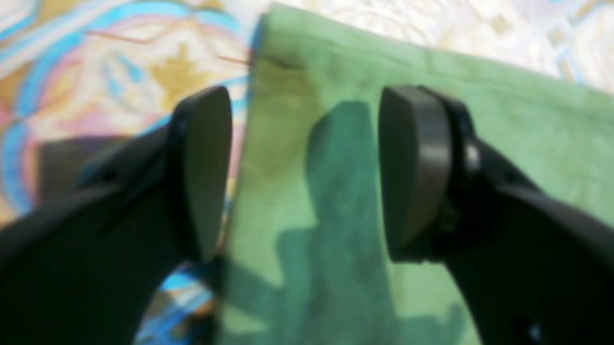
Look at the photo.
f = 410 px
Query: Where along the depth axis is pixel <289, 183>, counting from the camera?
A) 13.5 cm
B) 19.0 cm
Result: A
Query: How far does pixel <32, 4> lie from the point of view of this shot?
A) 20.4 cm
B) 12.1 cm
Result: B
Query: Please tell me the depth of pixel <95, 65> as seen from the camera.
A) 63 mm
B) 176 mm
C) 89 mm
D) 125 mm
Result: D
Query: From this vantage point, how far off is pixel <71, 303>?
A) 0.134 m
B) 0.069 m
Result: B
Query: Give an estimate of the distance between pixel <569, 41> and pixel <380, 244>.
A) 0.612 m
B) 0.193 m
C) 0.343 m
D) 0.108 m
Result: D
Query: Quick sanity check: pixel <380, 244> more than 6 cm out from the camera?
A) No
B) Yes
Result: B
